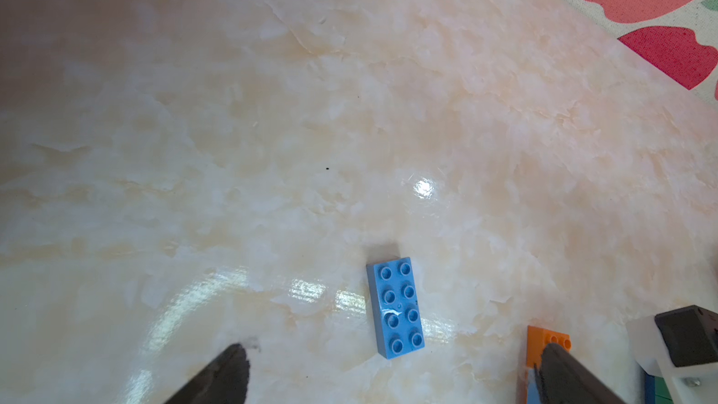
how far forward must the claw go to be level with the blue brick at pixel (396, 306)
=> 10.4 cm
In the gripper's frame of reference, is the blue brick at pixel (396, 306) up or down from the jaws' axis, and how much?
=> 9.3 cm down
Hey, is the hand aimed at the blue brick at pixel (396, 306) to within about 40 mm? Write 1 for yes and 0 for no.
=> 0
